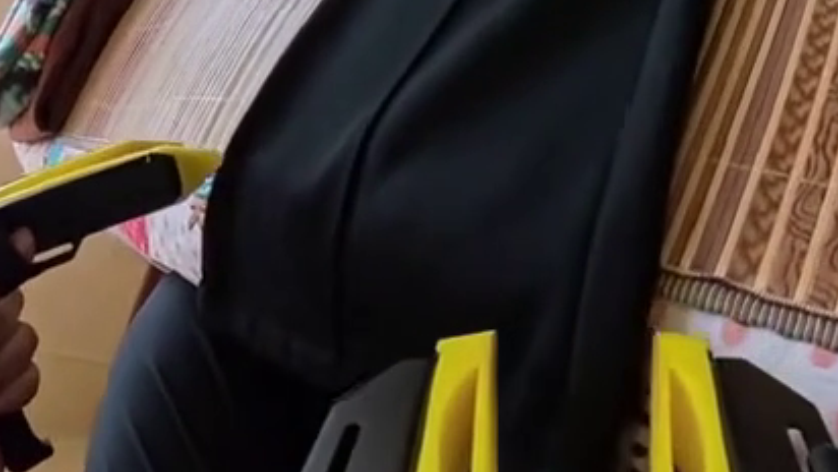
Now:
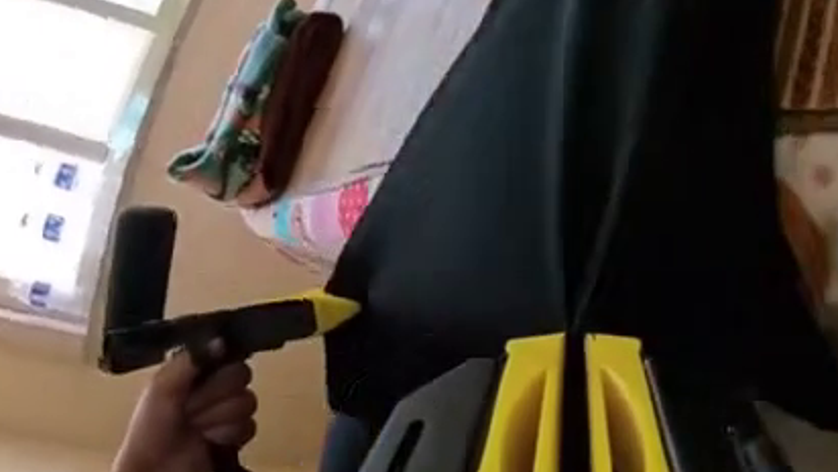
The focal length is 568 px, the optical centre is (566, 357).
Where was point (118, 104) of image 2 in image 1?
out of view
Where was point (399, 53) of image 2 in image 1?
out of view
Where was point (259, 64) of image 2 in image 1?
out of view
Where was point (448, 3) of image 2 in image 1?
out of view
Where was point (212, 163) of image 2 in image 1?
out of view
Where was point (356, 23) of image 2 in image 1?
out of view
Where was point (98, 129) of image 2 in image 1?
out of view
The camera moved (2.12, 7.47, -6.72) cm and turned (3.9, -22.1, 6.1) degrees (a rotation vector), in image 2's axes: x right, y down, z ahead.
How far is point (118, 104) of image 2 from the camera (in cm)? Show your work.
Same point in image 1: out of view, so can't triangulate
Depth ~ 130.5 cm
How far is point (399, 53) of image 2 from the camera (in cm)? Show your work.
Same point in image 1: out of view, so can't triangulate
Depth ~ 55.8 cm
